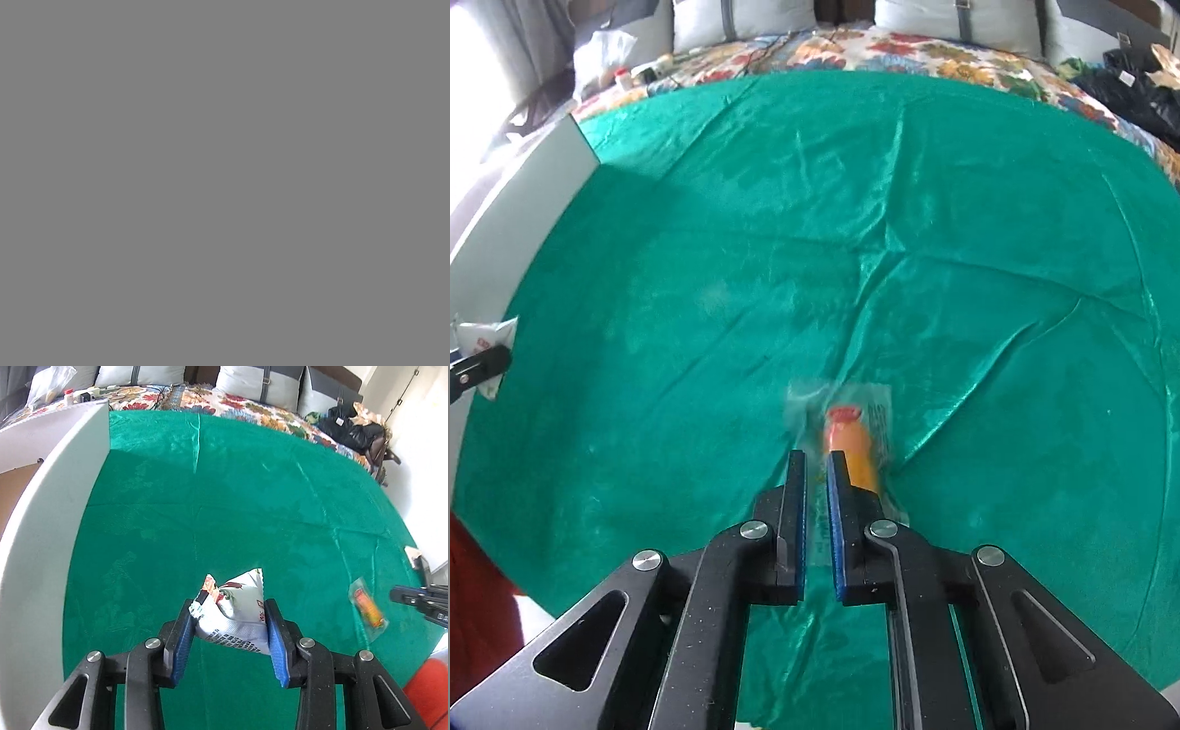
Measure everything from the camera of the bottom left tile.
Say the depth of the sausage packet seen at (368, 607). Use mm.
221
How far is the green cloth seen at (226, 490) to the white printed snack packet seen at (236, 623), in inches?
9.5
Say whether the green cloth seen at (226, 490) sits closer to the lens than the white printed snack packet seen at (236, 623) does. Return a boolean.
false
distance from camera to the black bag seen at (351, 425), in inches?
37.7
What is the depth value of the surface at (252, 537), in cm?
25.9
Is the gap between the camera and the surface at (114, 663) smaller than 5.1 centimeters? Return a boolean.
false
